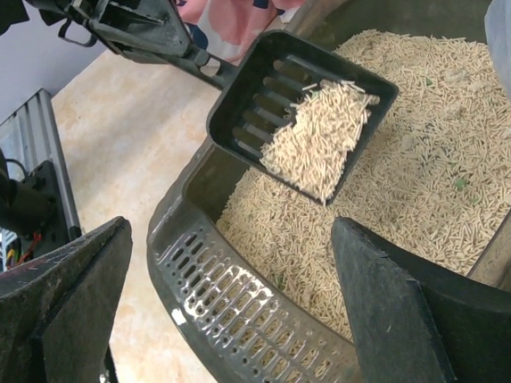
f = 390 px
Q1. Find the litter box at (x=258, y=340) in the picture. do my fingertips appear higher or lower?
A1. higher

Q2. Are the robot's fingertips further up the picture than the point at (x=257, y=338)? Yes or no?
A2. yes

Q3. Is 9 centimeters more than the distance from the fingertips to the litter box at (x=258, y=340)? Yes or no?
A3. no

